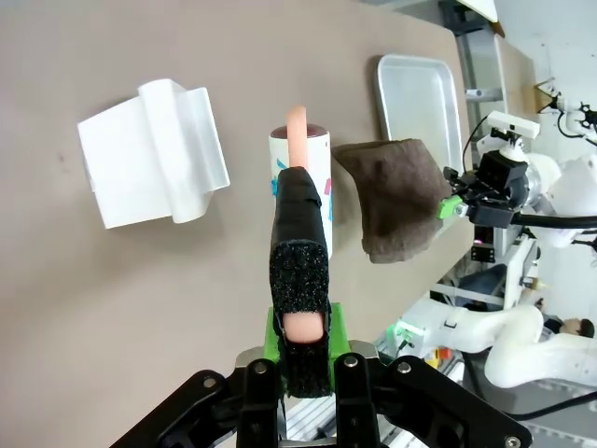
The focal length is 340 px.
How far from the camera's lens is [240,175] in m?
0.38

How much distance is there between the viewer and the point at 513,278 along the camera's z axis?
190.7cm

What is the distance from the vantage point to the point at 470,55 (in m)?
3.19

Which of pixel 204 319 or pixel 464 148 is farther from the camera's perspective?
pixel 464 148

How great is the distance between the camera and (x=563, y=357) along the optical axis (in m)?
0.62

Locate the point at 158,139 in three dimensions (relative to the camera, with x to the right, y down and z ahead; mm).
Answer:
(-107, -74, 222)

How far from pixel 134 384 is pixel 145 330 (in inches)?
2.53

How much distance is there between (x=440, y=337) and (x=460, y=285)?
1.75m

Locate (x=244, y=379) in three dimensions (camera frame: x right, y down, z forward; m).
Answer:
(-0.020, 0.045, 0.102)

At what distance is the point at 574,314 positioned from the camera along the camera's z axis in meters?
3.04

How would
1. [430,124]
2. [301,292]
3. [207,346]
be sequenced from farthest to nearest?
[430,124] > [207,346] > [301,292]

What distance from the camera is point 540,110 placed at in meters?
1.93

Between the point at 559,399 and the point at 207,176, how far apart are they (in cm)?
394.4

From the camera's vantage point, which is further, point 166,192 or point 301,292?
point 166,192

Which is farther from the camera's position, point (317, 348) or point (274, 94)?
point (274, 94)

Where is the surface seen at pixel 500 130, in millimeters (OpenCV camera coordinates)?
(267, -152, 391)

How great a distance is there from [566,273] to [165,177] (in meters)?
4.18

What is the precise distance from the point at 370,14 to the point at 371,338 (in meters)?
0.60

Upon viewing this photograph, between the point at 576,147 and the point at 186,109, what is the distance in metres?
3.95

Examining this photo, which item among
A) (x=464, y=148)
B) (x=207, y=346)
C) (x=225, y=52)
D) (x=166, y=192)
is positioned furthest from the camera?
(x=464, y=148)

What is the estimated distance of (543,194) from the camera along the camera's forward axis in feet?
1.39

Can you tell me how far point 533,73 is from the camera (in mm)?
2122

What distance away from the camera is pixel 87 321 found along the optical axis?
0.28m
